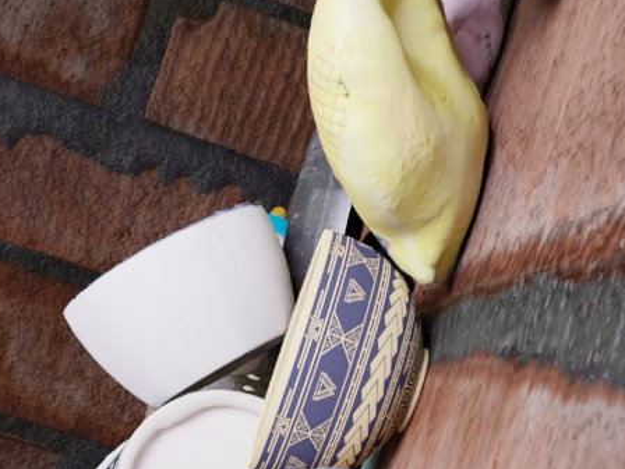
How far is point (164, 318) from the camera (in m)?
0.616
